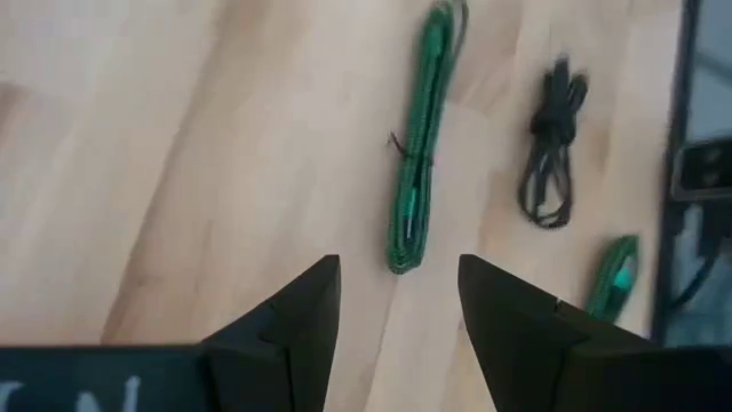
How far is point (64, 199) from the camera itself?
177mm

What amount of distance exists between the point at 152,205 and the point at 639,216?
1.085 feet

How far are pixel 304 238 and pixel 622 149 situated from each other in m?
0.25

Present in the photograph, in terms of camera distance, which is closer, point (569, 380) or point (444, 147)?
point (569, 380)

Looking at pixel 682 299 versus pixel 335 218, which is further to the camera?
pixel 682 299

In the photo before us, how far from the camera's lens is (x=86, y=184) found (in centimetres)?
18.0

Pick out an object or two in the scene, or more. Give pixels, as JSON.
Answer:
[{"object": "green cable", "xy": [418, 149]}, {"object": "black cable", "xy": [553, 145]}]

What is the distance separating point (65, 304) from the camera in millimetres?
172

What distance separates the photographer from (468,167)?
0.793 ft

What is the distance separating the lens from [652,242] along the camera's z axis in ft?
0.92

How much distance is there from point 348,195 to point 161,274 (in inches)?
4.16

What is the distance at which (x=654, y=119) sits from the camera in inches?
11.68

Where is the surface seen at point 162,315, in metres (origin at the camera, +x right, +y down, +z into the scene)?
(-0.103, 0.053, 0.183)

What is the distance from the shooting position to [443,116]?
0.24m

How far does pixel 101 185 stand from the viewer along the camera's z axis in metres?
0.18

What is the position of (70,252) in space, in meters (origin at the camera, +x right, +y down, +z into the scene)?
(-0.143, 0.021, 0.175)

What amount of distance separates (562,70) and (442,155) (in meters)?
0.12

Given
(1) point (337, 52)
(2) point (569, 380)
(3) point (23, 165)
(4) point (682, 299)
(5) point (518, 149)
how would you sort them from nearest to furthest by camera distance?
(2) point (569, 380) → (3) point (23, 165) → (1) point (337, 52) → (5) point (518, 149) → (4) point (682, 299)
